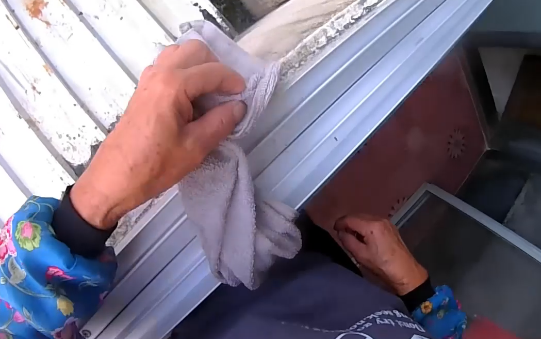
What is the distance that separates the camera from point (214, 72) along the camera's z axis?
0.22 metres

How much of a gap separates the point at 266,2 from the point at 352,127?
0.89 m

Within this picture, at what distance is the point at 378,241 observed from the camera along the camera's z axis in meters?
0.39

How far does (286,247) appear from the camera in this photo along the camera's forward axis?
0.960ft

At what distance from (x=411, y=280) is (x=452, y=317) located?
0.277ft

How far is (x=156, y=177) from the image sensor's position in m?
0.19

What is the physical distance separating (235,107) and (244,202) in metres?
0.08

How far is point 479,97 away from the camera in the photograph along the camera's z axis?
1568mm

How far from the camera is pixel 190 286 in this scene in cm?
29.7

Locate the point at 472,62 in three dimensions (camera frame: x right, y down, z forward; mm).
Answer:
(1124, -612, 1455)

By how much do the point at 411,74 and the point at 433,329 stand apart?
12.47 inches

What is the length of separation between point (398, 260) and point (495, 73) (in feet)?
5.59

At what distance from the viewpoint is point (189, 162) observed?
206 mm

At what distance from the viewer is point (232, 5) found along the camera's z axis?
1.25m

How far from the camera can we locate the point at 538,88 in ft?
4.18

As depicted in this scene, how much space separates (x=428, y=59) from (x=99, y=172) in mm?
375

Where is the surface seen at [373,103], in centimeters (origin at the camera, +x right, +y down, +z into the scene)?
(11.3, -7.4, 33.6)

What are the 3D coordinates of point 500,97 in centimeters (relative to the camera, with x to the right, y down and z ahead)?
(141.1, -46.2, 155.2)
